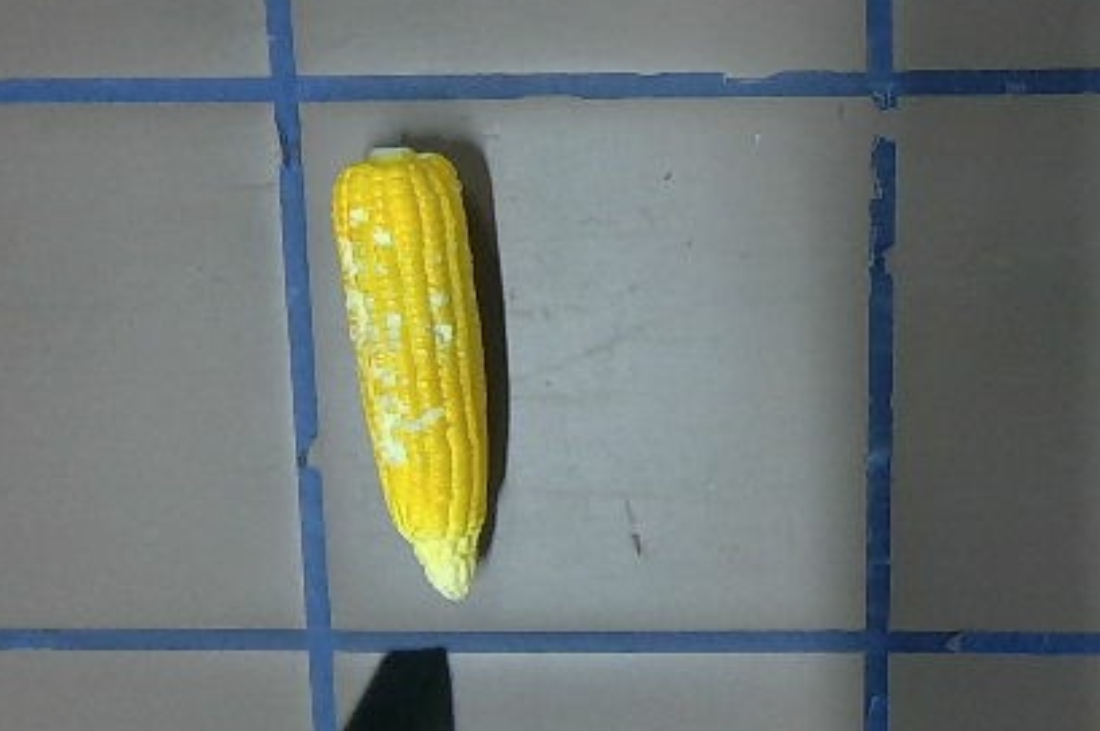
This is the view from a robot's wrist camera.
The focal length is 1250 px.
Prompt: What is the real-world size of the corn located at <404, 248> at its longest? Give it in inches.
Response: ~7 inches.

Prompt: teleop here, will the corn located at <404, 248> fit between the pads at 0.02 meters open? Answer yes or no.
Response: No.

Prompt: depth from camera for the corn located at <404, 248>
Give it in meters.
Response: ~0.46 meters.

